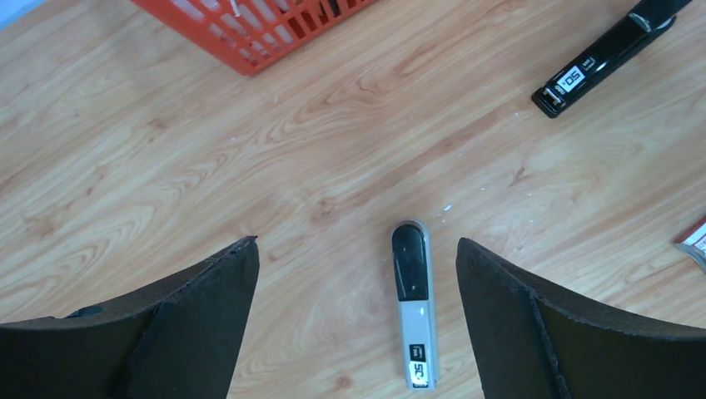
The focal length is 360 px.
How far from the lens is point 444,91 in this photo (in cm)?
36.8

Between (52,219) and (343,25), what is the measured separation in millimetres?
410

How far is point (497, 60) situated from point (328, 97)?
0.584ft

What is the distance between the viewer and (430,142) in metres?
0.364

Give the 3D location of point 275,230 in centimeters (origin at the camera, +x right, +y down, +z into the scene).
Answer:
(-8.8, 2.9, 37.8)

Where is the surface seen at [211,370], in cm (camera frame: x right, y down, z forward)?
(-4.2, 4.8, 10.2)

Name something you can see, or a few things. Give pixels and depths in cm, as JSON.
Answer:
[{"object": "black stapler", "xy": [612, 54], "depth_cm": 30.4}]

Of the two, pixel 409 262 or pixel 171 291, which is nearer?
pixel 171 291

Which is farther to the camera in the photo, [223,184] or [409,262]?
[223,184]

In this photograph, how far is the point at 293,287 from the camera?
0.367 meters

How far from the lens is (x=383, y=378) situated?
0.342m

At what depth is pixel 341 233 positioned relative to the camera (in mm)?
366

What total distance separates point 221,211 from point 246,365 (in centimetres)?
16.2

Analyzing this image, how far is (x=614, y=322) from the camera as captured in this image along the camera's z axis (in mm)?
68

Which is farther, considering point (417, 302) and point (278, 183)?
point (278, 183)

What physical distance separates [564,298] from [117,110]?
0.499 metres

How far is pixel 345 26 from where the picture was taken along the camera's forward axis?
15.51 inches

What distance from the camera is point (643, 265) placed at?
319 mm
